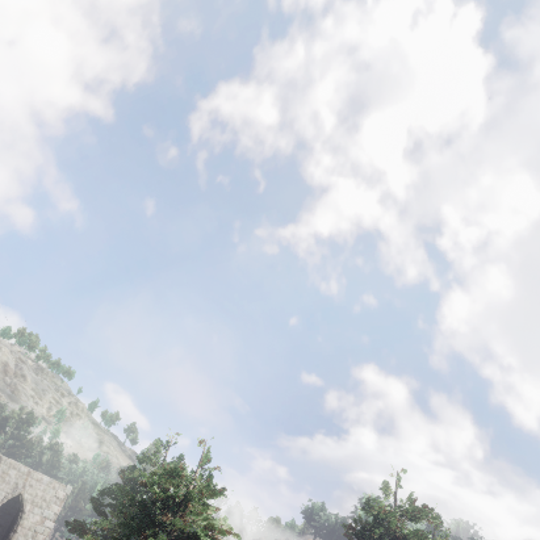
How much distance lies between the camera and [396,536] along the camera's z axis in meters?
18.2

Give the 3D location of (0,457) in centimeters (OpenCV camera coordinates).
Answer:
(-1647, 1157, 2311)

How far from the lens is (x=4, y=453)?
51226 mm

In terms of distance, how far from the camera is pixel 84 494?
191 feet

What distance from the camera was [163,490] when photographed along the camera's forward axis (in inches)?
464

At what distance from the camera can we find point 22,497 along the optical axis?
23392mm

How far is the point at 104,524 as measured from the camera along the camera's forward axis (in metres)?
16.4

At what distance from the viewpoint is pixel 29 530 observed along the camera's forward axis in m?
23.2

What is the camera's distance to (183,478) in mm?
12647

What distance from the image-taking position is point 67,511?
5688 centimetres
